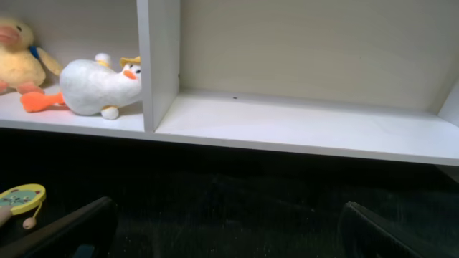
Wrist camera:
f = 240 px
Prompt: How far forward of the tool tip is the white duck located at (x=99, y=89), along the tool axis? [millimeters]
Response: Roughly 215 mm ahead of the tips.

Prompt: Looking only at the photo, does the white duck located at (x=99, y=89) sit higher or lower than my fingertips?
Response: In the photo, the white duck located at (x=99, y=89) appears higher than the fingertips.

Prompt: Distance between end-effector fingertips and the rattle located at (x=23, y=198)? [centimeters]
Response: About 31.5 cm from the rattle located at (x=23, y=198).

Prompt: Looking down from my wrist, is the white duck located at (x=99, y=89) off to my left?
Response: yes

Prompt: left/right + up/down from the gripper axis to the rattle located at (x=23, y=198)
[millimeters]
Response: The sideways and vertical offset from the gripper's axis to the rattle located at (x=23, y=198) is 253 mm left and 133 mm down.

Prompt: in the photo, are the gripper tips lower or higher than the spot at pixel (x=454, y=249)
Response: The gripper tips are higher in the photo.

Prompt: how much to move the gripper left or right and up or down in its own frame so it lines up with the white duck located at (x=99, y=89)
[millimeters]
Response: It's 171 mm left and 22 mm down in the gripper's frame.

